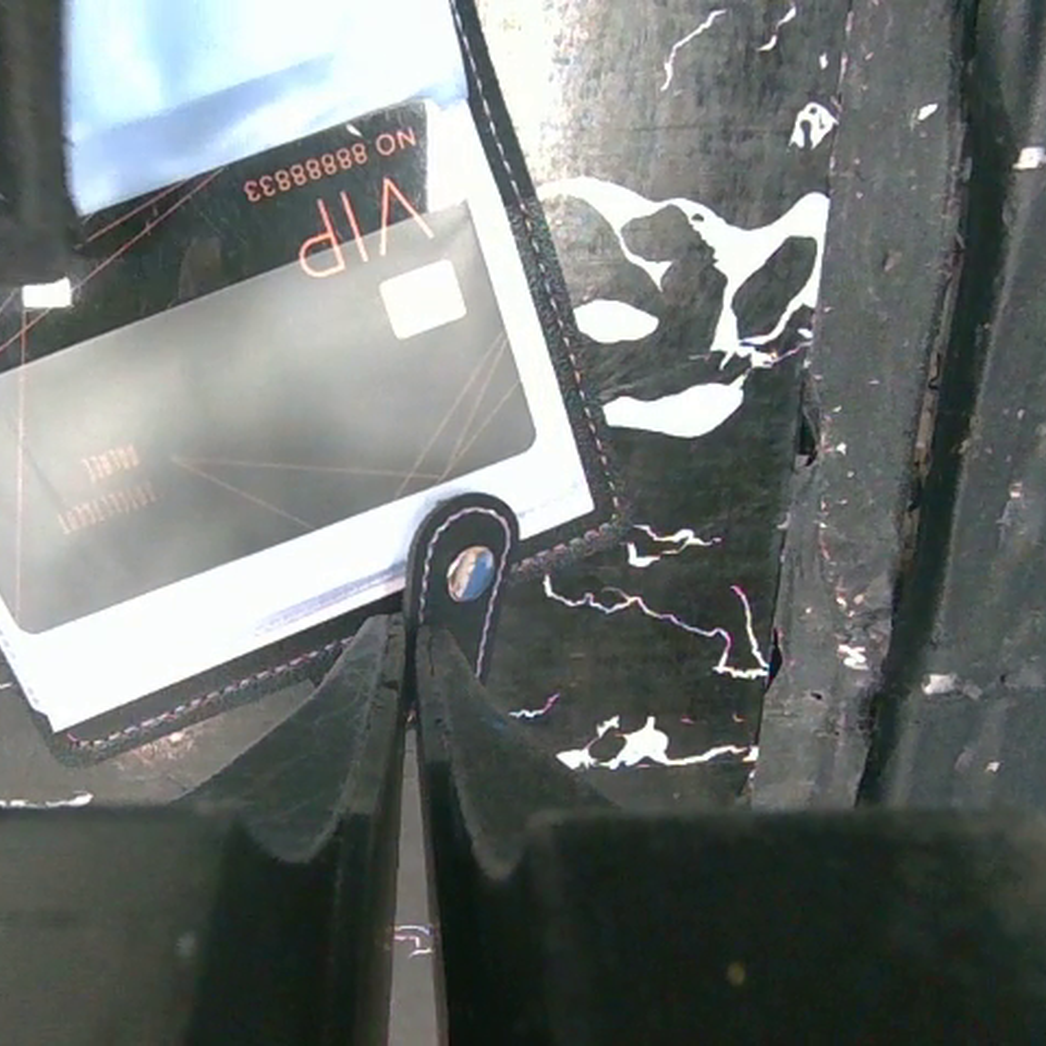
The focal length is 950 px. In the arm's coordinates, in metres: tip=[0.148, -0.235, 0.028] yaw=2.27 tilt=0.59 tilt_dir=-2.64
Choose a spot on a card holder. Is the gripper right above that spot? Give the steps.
Card holder: pixel (184, 426)
Going straight down, the gripper lands at: (396, 610)
Error right in the image ~ -0.032 m
Error up in the image ~ 0.035 m
Image right, in the arm's axes = (cos(yaw), sin(yaw)) = (cos(2.27), sin(2.27)) = (-0.644, 0.765)
Image up, in the arm's axes = (-sin(yaw), cos(yaw)) = (-0.765, -0.644)
Move = error right * image right + error up * image up = -0.032 * (-0.644, 0.765) + 0.035 * (-0.765, -0.644) = (-0.006, -0.047) m
New position = tip + move = (0.148, -0.235) + (-0.006, -0.047) = (0.142, -0.282) m
Length of the move = sqrt((-0.006)**2 + (-0.047)**2) = 0.047 m
Lined up (within 0.02 m)? 0.047 >= 0.02, so no
